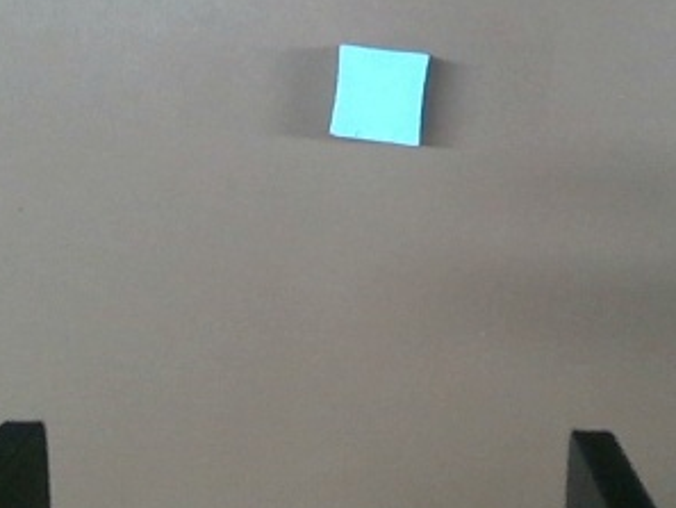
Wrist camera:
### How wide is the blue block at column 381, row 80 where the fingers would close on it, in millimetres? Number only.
57

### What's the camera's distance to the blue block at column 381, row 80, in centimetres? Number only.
57.8

